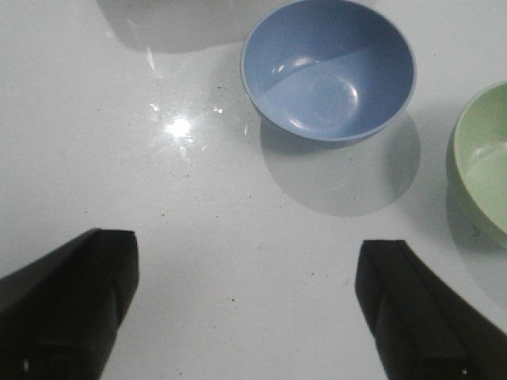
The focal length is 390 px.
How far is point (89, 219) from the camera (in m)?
0.315
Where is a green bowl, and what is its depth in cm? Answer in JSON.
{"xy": [478, 146], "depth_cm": 32.8}
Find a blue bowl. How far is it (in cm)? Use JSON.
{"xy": [328, 67], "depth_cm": 35.7}
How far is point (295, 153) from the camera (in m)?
0.335
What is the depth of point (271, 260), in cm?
30.0
